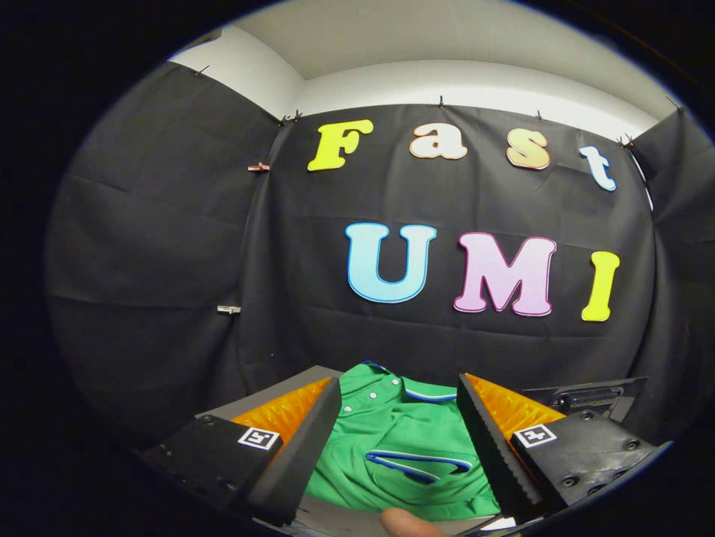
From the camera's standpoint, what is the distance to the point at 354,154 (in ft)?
3.21

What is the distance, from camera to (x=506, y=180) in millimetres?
760

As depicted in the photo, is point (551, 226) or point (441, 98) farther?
point (441, 98)

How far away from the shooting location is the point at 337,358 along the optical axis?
948mm

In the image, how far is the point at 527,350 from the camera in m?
0.69

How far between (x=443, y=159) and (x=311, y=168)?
59.9 cm

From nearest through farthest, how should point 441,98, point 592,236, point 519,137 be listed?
point 592,236 → point 519,137 → point 441,98

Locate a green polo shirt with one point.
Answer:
[395,447]

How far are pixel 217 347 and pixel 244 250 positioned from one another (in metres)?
0.52

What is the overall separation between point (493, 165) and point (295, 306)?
108.4 centimetres

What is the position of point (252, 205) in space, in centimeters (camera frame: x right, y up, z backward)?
(-52.7, 34.8, -106.3)

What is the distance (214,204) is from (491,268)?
3.796 ft

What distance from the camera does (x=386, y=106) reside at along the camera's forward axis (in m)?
0.96

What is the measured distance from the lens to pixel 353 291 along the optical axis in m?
0.94

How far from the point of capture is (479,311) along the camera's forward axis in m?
0.78

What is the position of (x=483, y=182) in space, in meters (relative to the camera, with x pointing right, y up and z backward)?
(0.480, 0.398, -0.793)

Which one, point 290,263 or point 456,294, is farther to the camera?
point 290,263

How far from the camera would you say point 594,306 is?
0.58 metres
